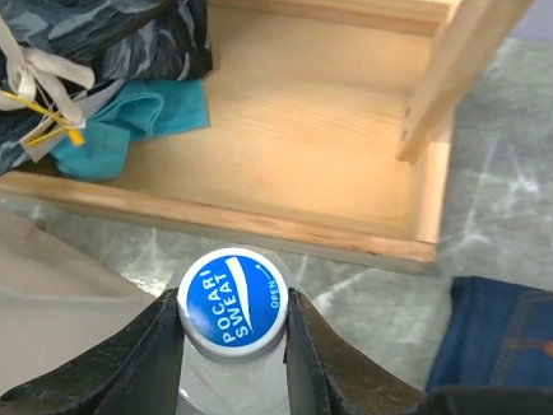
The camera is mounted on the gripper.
Please report the distance between the lens and point column 60, row 386. (Unit: inches) No need to be exact. about 3 inches
Range to point column 218, row 290? (Unit: inches) No need to be exact. about 5 inches
does point column 272, row 12 sit closer to the lens than point column 340, row 239 does
Yes or no? no
is the camera less than 7 inches away from point column 446, row 133
Yes or no? no
Give me the range from the camera to point column 359, row 211. (Unit: inches) No need to be exact. about 17 inches
Please report the distance between the lens and point column 316, row 1. (Unit: inches) No need to be exact. about 18 inches
What's the 3D distance point column 60, row 386 to point column 446, row 133? (Unit: inches) No need to be exact. about 15 inches
Measure the straight-line distance from point column 316, row 1 to point column 340, row 239. (Unit: inches) No need to be exact. about 9 inches
